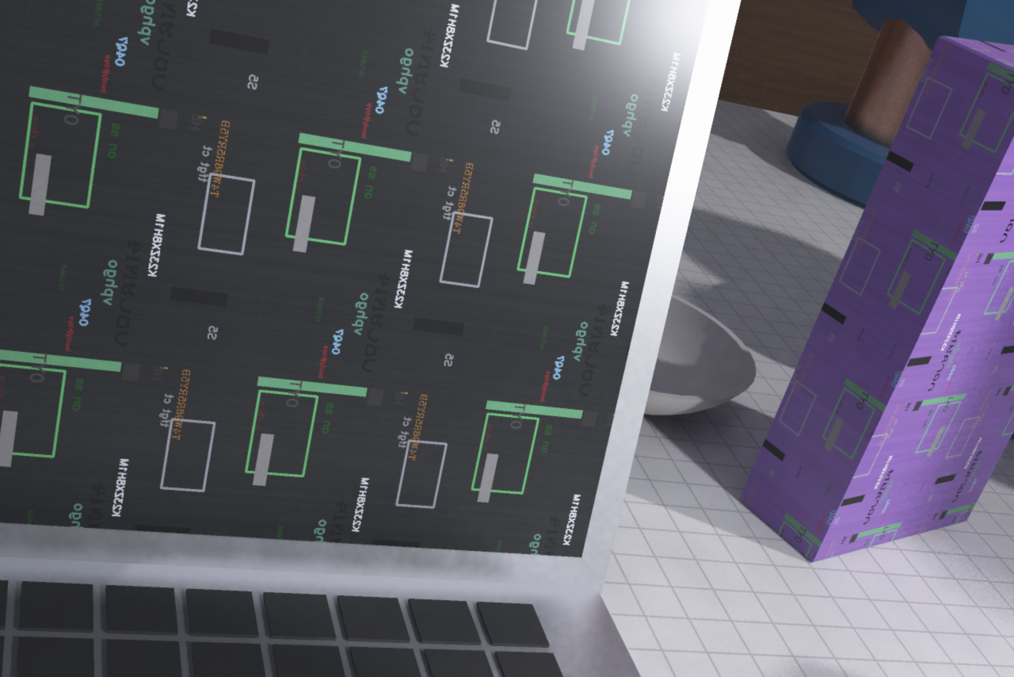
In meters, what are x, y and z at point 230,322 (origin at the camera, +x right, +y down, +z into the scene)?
(-0.066, -0.004, 0.321)

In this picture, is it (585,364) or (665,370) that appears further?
(665,370)

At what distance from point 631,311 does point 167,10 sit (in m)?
0.14

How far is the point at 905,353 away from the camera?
0.41m

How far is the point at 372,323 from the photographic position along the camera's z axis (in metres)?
0.33

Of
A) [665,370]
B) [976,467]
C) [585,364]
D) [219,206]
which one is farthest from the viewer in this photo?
[665,370]

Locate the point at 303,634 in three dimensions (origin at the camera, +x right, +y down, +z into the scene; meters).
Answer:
(-0.049, 0.072, 0.323)

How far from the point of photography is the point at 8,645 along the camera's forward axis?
294mm

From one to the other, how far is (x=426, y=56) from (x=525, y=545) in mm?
134

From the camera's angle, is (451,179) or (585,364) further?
(585,364)

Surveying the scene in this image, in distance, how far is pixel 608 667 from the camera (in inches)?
13.62

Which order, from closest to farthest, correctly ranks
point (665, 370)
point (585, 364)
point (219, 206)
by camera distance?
point (219, 206) → point (585, 364) → point (665, 370)

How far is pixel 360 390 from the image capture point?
0.34m

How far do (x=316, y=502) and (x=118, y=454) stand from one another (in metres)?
0.05

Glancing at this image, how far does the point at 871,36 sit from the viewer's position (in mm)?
1112

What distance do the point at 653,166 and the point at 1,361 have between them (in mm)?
167

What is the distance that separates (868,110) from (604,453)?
1.820 feet

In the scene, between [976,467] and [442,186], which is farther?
[976,467]

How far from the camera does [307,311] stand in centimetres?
32.6

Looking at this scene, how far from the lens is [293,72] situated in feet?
1.02

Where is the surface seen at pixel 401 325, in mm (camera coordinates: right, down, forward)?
(-27, -3, 335)

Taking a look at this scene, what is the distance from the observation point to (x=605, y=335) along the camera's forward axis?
355 millimetres

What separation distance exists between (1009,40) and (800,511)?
467 millimetres
